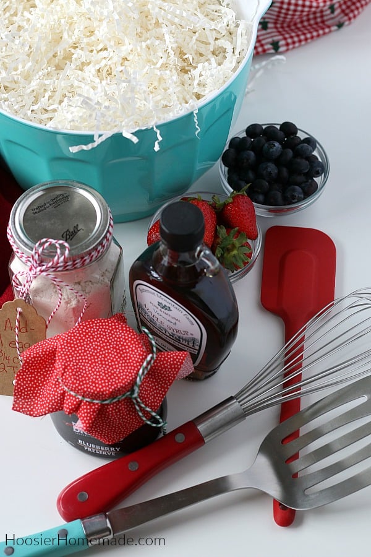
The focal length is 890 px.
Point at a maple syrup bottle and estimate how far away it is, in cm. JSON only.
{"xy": [185, 293], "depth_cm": 59.9}
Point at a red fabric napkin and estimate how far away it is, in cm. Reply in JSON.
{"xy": [97, 377], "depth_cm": 54.9}
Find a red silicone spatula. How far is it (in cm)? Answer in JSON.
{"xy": [295, 295], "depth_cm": 72.6}
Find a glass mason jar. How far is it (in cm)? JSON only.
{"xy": [66, 254], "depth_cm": 57.5}
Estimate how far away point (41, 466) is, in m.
0.645
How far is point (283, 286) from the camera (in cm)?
73.2
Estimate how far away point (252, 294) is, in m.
0.736
